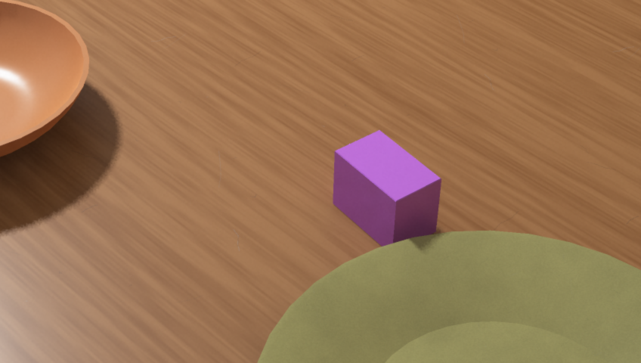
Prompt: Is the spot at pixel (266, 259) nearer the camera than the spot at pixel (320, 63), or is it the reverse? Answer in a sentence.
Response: That's the spot at pixel (266, 259).

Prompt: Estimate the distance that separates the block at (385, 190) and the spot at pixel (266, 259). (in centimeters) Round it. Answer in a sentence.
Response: The distance is about 7 centimetres.

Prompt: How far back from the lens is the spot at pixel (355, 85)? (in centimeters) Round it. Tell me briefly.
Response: 74 centimetres from the camera.

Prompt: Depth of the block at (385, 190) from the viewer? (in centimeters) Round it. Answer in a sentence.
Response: That's 61 centimetres.

